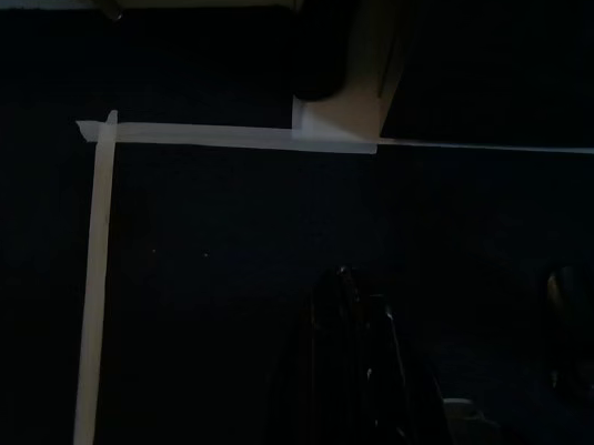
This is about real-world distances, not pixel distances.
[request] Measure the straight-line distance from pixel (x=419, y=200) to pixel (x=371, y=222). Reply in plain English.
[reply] Straight line: 72 millimeters.
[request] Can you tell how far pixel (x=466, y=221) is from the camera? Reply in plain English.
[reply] Pixel (x=466, y=221) sits about 615 millimeters away.
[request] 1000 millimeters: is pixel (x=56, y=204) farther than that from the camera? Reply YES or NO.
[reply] NO.
